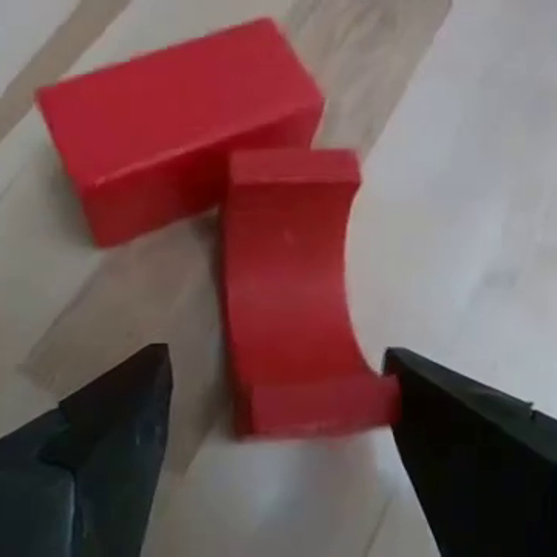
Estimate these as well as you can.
Prompt: how much to nudge the hand left or right for the red rectangular block at (175,126)
Roughly is fine. Don't use digits.
Response: Left by twenty-four millimetres

Prompt: How far must you still advance to be level with the red curved block at (293,287)? Roughly is fine. Don't use digits.
Response: Seventeen millimetres

Prompt: What's the approach-axis offset to the red rectangular block at (175,126) from the fingertips? Roughly is fine. Don't use digits.
Response: Twenty-two millimetres

Prompt: Sideways, where's the red curved block at (293,287) compared to the fingertips? Roughly is fine. Don't use digits.
Response: Right by three millimetres

Prompt: wrist cam: the red curved block at (293,287) above or below the jaws' center line, how far
Roughly is fine. Don't use digits.
Response: Up by twelve millimetres

Prompt: How much up-down offset separates the red rectangular block at (175,126) from the TCP's approach line in the tool frame? Roughly is fine. Don't use digits.
Response: Up by forty-nine millimetres

